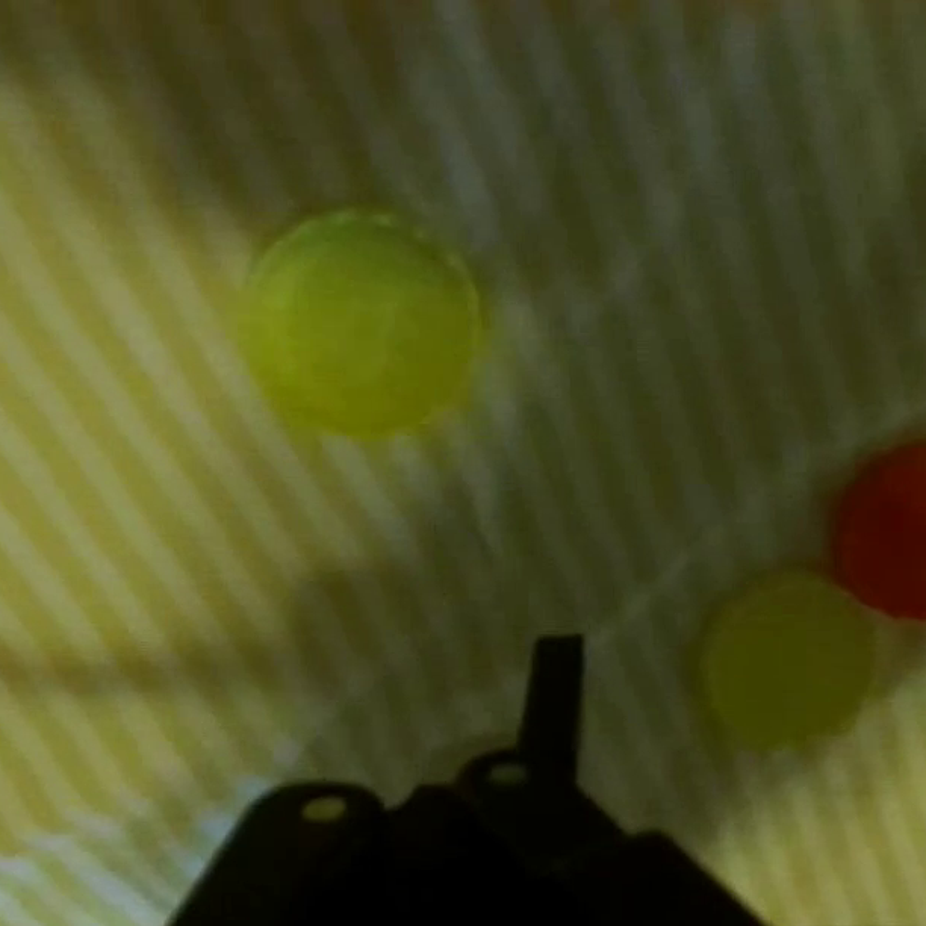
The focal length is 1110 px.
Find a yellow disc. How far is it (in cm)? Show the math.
Position in the image: (360, 323)
Endpoints: (244, 301), (479, 344)
Apparent size = √((479 - 244)² + (344 - 301)²) = 239 px
True size ≈ 3.2 cm
Depth = focal length × true size / apparent size = 1110 × 3.2 / 239 = 14.9 cm
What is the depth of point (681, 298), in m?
0.161
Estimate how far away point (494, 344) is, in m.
0.159
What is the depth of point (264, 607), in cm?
17.0
